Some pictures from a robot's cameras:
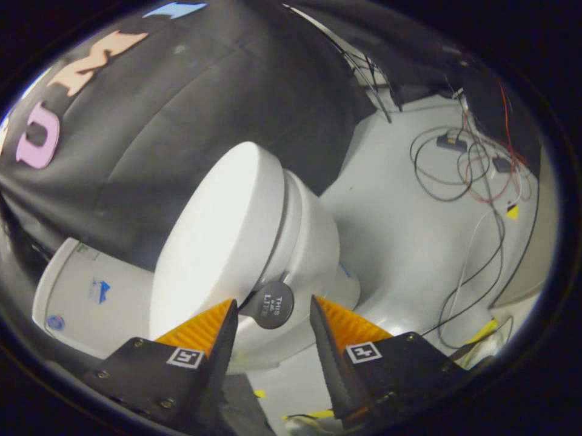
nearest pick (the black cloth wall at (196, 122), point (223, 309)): point (223, 309)
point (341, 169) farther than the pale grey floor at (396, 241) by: 323 millimeters
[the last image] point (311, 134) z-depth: 650 millimeters
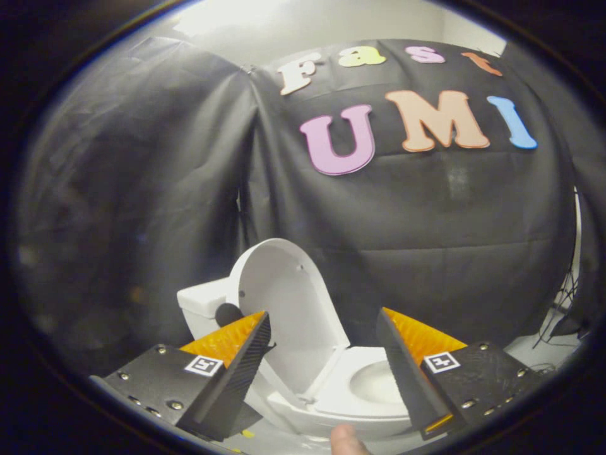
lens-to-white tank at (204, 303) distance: 270 millimeters
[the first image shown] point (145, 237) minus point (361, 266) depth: 97 millimeters
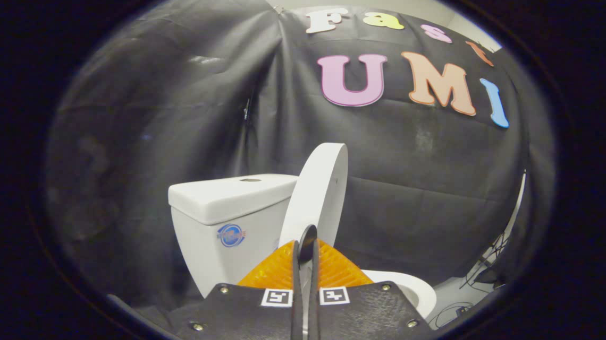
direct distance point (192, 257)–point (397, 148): 723 millimeters
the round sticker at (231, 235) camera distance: 208 millimeters
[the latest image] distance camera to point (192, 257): 216 millimeters
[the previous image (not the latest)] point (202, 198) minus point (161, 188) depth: 100 millimeters
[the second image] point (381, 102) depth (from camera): 655 millimeters
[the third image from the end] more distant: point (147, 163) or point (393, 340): point (147, 163)
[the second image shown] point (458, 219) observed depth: 538 millimeters
